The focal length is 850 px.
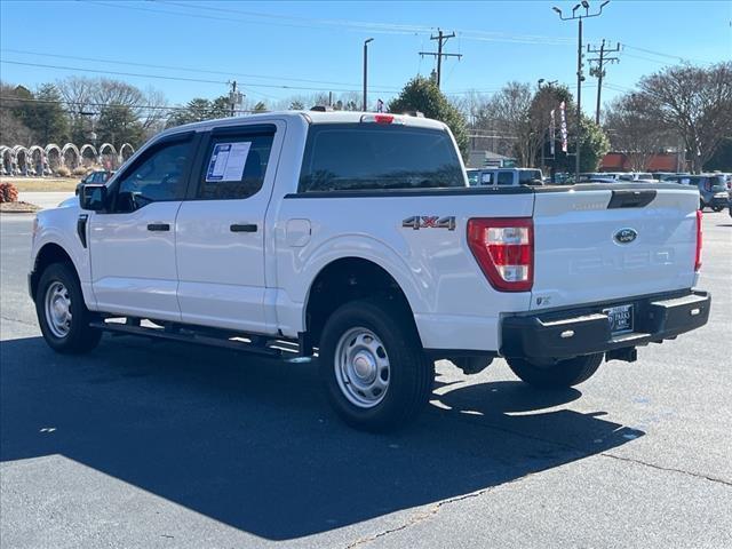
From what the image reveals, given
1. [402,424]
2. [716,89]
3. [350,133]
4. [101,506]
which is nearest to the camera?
[101,506]

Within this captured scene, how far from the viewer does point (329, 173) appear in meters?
6.47

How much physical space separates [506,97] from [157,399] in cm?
5867

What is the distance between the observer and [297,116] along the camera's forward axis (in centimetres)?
644

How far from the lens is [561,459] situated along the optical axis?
17.0 ft

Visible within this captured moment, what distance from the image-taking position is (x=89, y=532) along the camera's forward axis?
4.30 m

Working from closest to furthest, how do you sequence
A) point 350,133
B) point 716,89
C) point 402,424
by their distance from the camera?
point 402,424
point 350,133
point 716,89

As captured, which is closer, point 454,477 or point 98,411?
point 454,477

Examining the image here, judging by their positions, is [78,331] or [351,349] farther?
[78,331]

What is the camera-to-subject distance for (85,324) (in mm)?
8219

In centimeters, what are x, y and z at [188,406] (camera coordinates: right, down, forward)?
(-137, 102, 658)

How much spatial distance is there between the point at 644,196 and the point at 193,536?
3.45 meters

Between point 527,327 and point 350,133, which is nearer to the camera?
point 527,327

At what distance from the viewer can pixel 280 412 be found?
6.38m

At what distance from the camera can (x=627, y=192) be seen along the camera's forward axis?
536 cm

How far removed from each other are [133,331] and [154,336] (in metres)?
0.34

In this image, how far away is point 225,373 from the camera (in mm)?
7695

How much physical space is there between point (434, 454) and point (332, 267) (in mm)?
1477

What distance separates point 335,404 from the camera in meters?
5.89

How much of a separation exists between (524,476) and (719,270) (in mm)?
11828

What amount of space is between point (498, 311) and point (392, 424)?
1163 mm

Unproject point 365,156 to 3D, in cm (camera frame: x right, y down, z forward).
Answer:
(0, -93, 671)

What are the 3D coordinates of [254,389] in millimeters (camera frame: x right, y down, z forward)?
(-929, 957, 7109)
